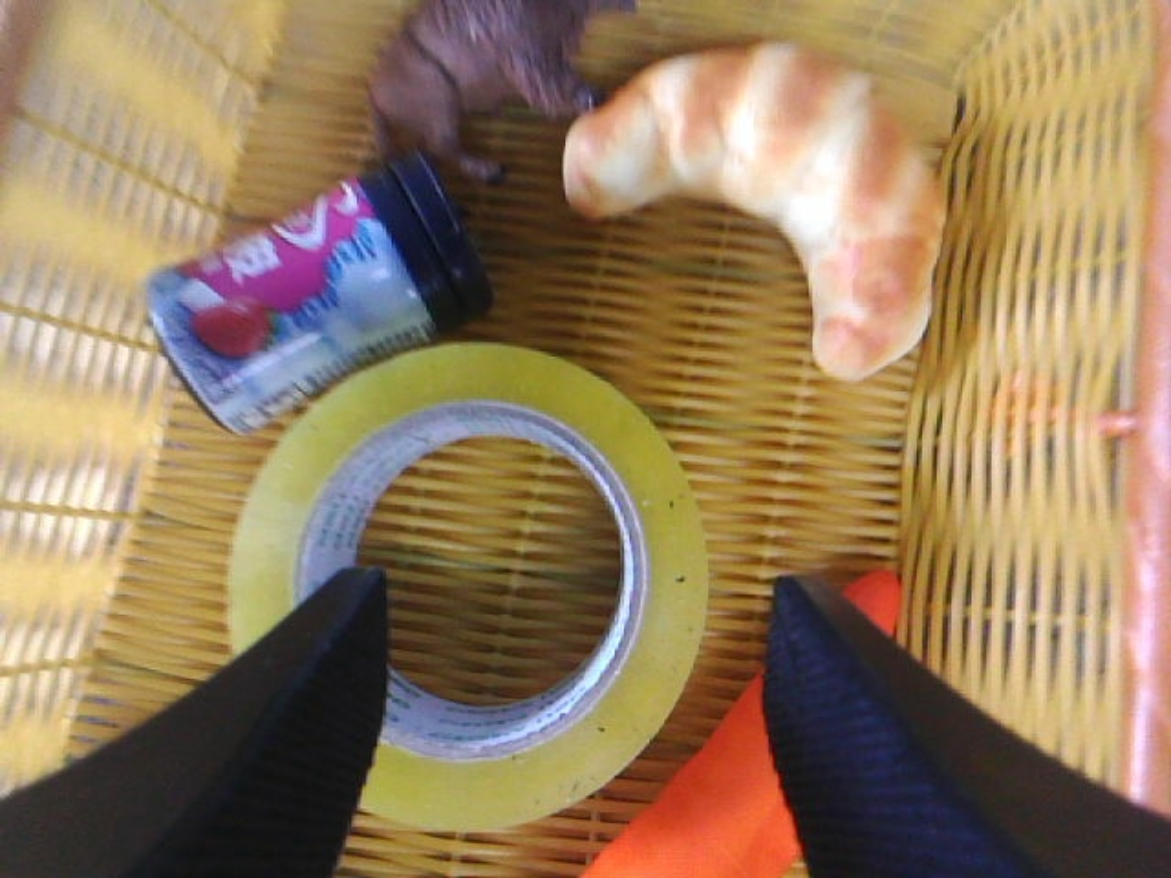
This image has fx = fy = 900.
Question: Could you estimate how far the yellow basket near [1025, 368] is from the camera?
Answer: 240 mm.

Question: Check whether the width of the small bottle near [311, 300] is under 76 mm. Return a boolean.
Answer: True

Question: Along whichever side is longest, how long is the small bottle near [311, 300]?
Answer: 78 mm.

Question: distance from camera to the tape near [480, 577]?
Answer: 261 mm.

